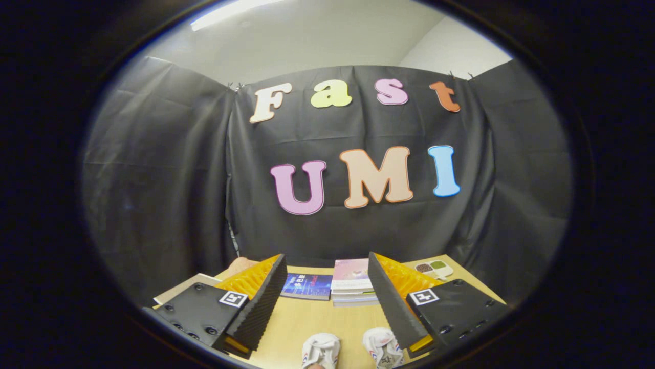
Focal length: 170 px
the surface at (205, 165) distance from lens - 76 cm
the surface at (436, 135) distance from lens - 79 cm
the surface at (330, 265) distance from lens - 87 cm
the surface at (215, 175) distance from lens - 83 cm
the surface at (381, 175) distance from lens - 83 cm
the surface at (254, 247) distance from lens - 89 cm
